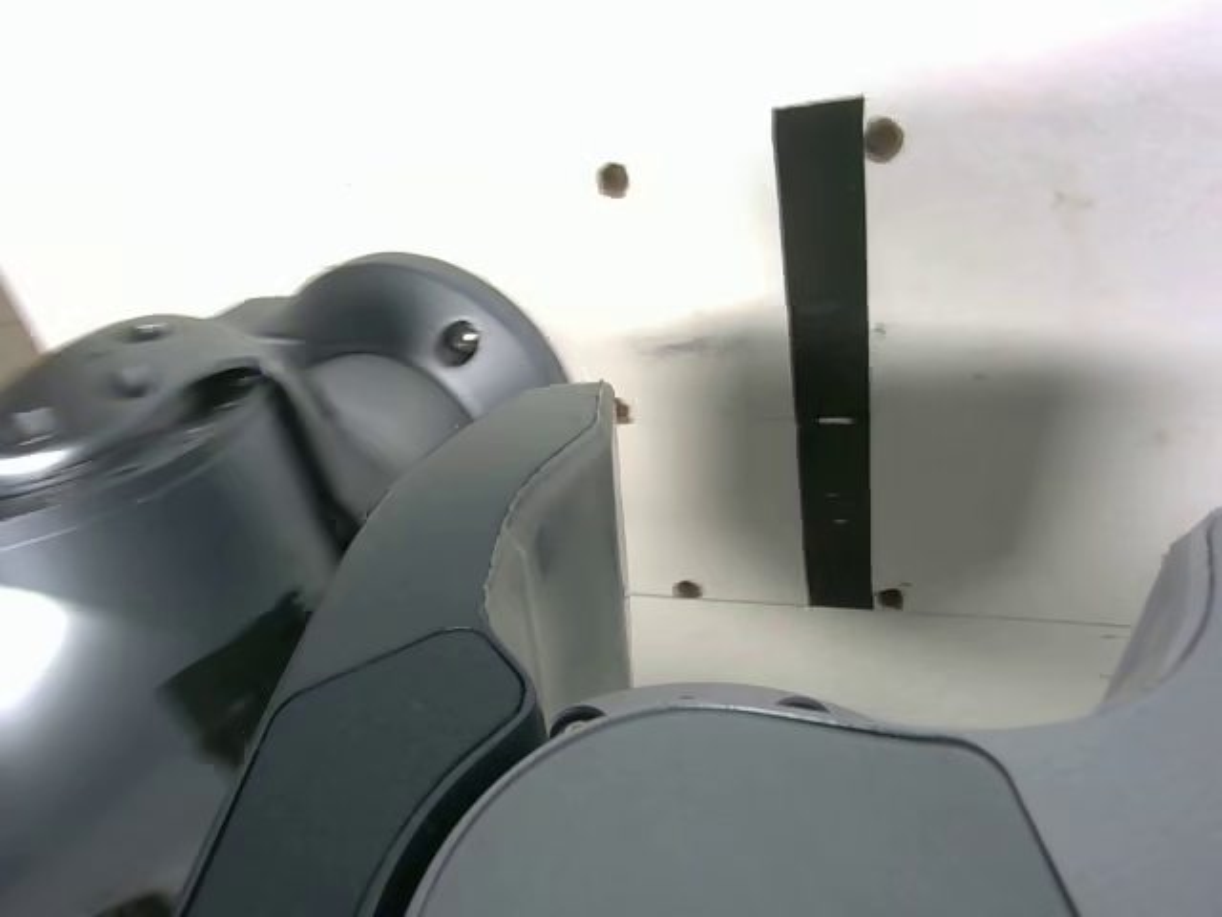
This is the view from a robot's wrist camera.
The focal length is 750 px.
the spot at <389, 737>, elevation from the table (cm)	15.6
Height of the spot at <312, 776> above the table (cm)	16.1
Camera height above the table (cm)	19.1
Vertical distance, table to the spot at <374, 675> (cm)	15.1
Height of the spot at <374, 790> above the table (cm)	16.1
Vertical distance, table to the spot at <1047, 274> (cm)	0.0
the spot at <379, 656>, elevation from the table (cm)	14.8
